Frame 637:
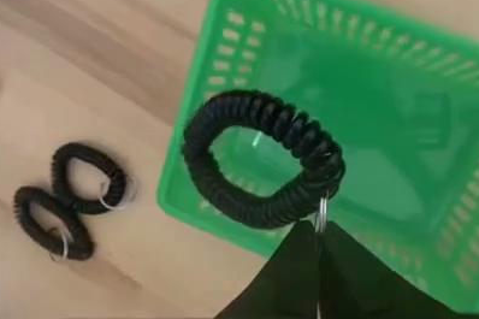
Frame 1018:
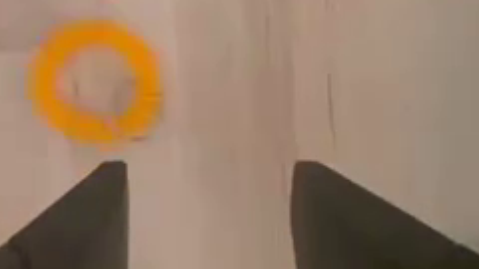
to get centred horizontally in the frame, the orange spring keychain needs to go right.
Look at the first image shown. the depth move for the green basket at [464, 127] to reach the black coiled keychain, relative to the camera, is closer
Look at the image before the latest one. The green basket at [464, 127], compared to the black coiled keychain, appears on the right side in the image.
